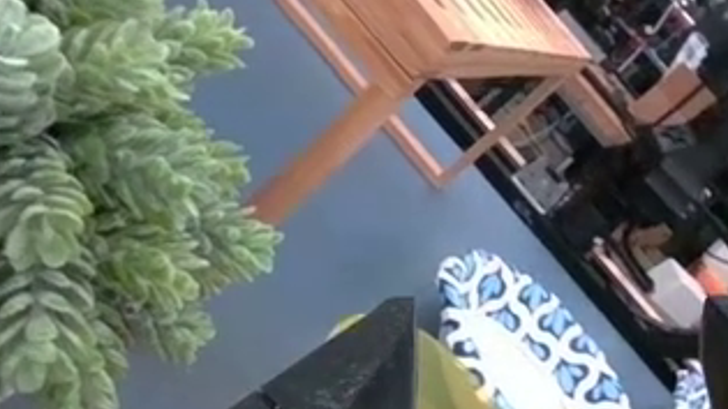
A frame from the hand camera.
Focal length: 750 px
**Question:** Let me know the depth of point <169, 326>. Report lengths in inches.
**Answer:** approx. 7.4 in

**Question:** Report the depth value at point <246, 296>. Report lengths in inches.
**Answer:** approx. 13.7 in

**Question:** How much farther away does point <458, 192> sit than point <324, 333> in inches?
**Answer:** approx. 10.5 in

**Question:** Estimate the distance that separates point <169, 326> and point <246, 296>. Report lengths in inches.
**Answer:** approx. 6.3 in

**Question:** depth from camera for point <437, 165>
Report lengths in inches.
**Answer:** approx. 24.7 in

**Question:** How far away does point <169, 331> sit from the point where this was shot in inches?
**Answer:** approx. 7.5 in

